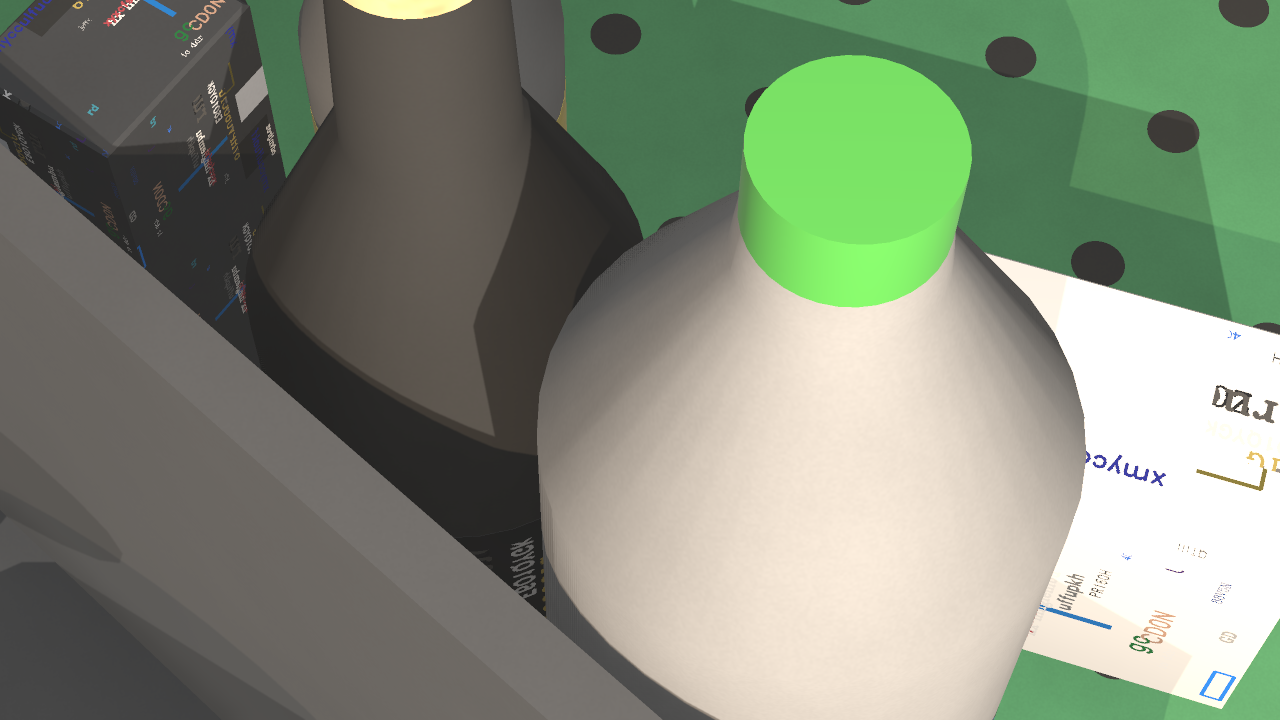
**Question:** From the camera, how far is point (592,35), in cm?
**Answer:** 70.4

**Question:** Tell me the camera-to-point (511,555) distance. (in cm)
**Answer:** 47.0

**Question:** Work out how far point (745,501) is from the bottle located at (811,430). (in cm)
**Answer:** 1.7

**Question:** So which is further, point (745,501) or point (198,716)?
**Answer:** point (198,716)

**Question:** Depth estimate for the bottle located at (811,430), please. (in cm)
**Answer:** 33.3

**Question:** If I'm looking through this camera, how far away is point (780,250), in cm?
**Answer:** 31.1

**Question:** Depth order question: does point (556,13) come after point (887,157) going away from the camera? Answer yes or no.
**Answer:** Yes

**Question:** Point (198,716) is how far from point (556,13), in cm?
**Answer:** 20.2

